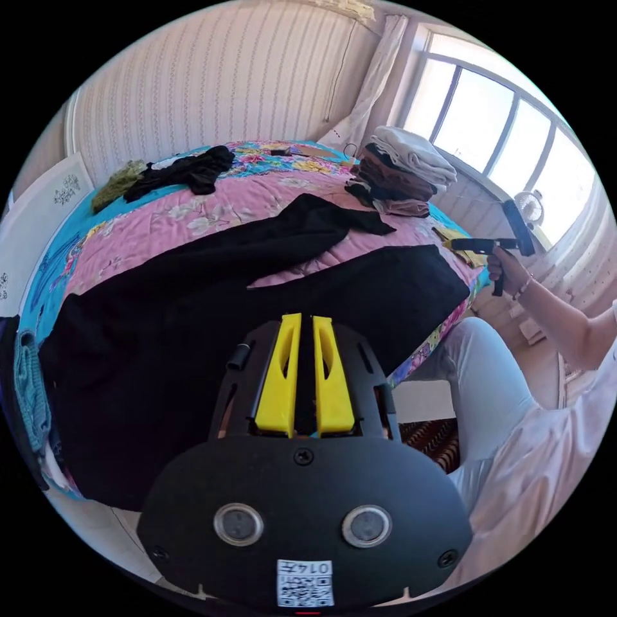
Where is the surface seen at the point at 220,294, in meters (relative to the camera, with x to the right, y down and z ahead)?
(-0.154, -0.036, 0.284)

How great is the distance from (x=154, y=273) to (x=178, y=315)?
0.094 metres

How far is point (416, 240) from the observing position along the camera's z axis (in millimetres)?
572

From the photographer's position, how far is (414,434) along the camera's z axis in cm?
45.0

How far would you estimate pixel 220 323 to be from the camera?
0.860 ft

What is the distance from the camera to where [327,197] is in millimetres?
612

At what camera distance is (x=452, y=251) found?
58.6 cm

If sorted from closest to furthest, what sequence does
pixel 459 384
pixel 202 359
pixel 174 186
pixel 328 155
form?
pixel 202 359 → pixel 459 384 → pixel 174 186 → pixel 328 155

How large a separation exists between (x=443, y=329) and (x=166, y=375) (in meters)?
0.639

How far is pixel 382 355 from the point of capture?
0.306m

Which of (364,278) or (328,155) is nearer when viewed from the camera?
(364,278)

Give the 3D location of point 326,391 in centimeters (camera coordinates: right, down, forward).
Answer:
(0.6, 3.2, 7.3)

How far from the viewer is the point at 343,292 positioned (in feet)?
1.116

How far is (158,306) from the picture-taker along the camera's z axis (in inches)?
9.97

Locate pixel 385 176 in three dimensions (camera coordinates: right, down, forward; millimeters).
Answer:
(282, -529, 534)

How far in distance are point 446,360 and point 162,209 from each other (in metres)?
1.053

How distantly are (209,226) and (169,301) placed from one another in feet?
0.901

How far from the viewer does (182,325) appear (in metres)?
0.249

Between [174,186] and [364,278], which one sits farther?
[174,186]

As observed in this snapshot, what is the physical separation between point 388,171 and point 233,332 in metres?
0.738

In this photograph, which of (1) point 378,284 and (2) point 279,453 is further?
(1) point 378,284

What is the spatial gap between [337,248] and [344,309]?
0.204 metres

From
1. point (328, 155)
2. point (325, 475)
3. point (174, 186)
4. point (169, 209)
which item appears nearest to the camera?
point (325, 475)
